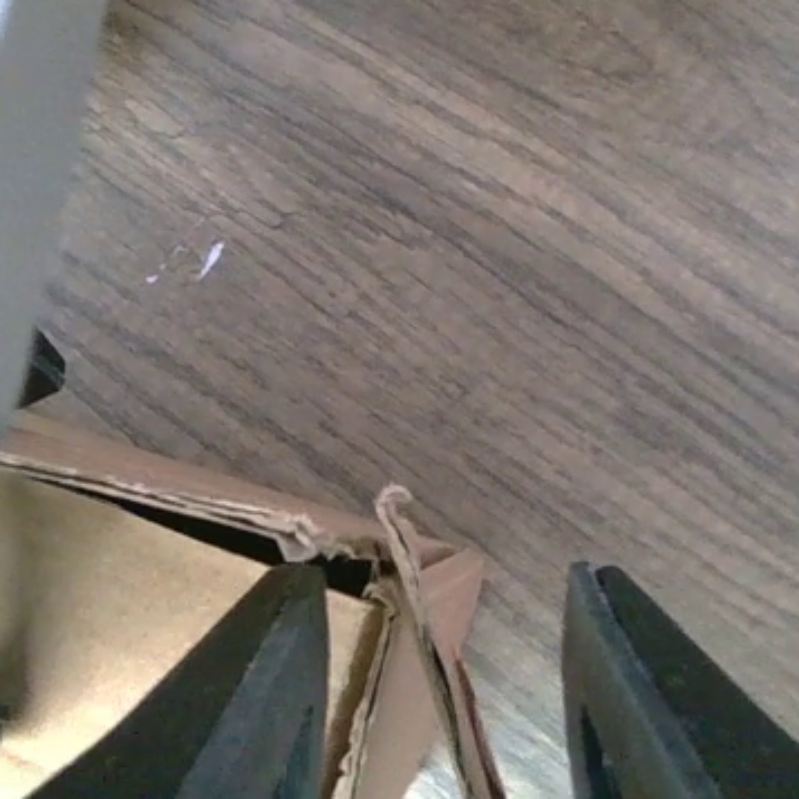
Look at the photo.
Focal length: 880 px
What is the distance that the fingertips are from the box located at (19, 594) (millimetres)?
Around 69 mm

